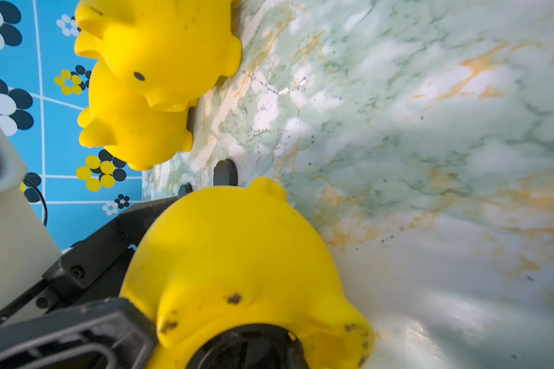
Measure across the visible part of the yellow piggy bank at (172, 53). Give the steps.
True size ≈ 12.8 cm
Edges: (77, 53), (241, 53)
Apparent size = 241 - 77 = 164 px
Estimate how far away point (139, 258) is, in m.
0.096
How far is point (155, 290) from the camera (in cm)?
8.2
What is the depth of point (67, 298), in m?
0.138
